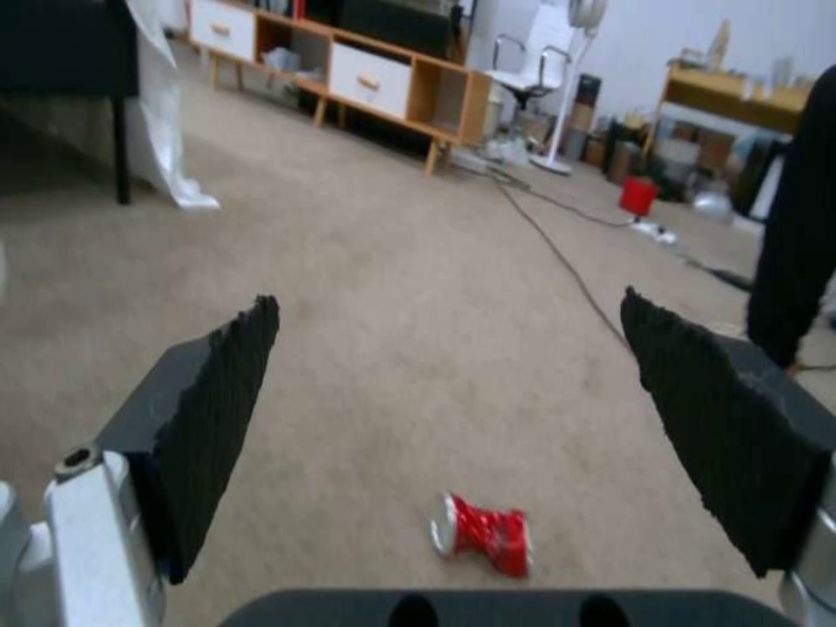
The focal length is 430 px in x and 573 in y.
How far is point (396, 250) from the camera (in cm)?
119.5
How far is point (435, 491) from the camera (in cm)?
56.2
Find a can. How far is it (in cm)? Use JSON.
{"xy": [483, 534], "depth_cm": 48.0}
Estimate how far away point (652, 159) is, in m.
3.514
